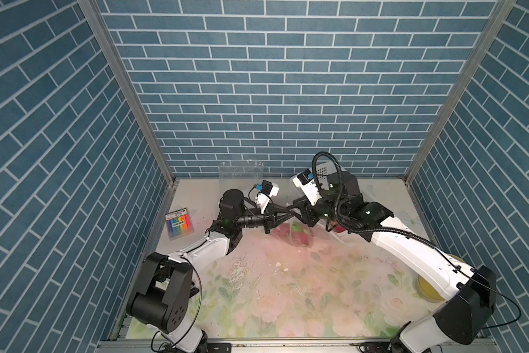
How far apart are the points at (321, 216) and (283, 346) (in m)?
0.443
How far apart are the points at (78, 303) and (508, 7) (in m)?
1.480
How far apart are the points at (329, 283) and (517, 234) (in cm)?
57.1
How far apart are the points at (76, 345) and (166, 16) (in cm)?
98.0
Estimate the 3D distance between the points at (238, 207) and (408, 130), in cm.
83.0
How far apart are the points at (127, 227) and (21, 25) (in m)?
0.606
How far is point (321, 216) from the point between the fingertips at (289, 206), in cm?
12.6
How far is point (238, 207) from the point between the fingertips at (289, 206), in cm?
16.0
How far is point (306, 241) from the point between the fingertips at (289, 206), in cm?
19.4
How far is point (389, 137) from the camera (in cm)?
109.2
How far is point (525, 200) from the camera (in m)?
0.678
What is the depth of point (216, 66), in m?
0.861
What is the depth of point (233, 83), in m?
0.912
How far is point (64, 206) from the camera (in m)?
0.650
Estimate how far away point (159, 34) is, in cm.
78.7
